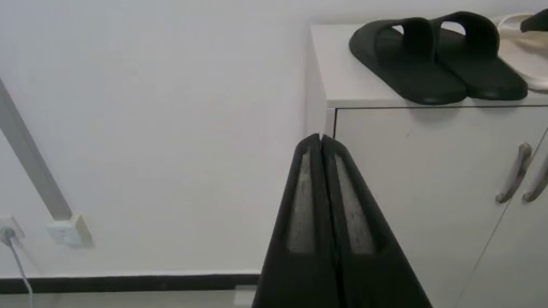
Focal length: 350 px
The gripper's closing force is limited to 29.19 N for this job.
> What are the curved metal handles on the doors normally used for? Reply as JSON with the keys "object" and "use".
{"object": "door handles", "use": "pulling the doors open and pushing them closed"}
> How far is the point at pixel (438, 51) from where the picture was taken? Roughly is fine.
About 444 millimetres.
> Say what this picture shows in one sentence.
A dark gripper points toward a white wall and a white cabinet with slippers resting on top.
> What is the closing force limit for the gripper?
The closing force limit is 29.19 N.
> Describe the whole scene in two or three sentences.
A plain white wall with a dark baseboard fills the left and middle of the view, with a grey strip and a plugged-in white cable at the left. On the right is a white cabinet with dark slippers and part of a pale pair on top. The two dark fingers of a gripper reach up from the bottom.
